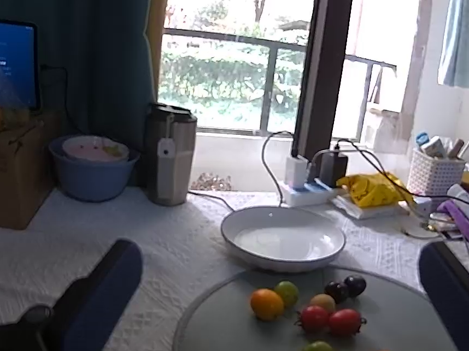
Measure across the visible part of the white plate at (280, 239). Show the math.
Actual span ≈ 17.4 cm
Edges: (222, 233), (344, 246)
Span in pixels = √((344 - 222)² + (246 - 233)²) = 123 px
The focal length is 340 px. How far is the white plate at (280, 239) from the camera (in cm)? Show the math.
Distance = focal length × actual span / span in pixels = 340 × 17.4 / 123 = 48.1 cm
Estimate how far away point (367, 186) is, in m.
0.616
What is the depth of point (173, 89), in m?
2.033
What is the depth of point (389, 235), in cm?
55.2
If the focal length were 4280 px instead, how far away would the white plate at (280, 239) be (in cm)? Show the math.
Distance = focal length × actual span / span in pixels = 4280 × 17.4 / 123 = 605.5 cm
